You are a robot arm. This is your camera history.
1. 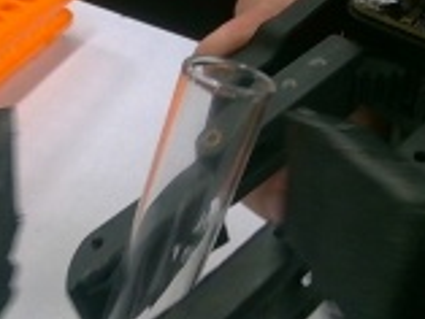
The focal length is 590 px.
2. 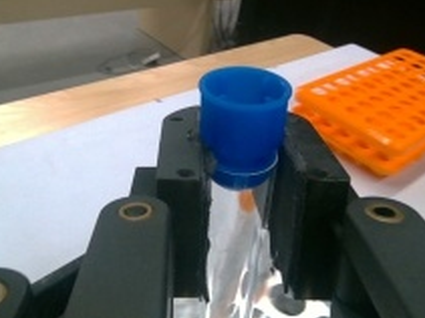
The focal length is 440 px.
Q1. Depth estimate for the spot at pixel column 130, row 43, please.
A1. The distance from the camera to the spot at pixel column 130, row 43 is 2208 mm.

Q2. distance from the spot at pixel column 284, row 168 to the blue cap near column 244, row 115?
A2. The straight-line distance between the spot at pixel column 284, row 168 and the blue cap near column 244, row 115 is 15 mm.

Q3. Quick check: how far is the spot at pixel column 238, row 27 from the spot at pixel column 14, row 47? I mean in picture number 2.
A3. The spot at pixel column 238, row 27 and the spot at pixel column 14, row 47 are 1079 mm apart.

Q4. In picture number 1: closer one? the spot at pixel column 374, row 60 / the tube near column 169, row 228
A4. Checking the spot at pixel column 374, row 60 against the tube near column 169, row 228, the one with less depth is the tube near column 169, row 228.

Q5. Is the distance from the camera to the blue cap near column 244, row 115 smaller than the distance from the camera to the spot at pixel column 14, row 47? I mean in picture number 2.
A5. Yes

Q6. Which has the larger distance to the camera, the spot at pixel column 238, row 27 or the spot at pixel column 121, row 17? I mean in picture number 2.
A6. Between the spot at pixel column 238, row 27 and the spot at pixel column 121, row 17, the one lying at greater depth is the spot at pixel column 121, row 17.

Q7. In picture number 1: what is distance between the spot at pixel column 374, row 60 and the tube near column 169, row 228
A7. The straight-line distance between the spot at pixel column 374, row 60 and the tube near column 169, row 228 is 73 mm.

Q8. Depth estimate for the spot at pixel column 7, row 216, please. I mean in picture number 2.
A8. The spot at pixel column 7, row 216 sits 323 mm from the camera.

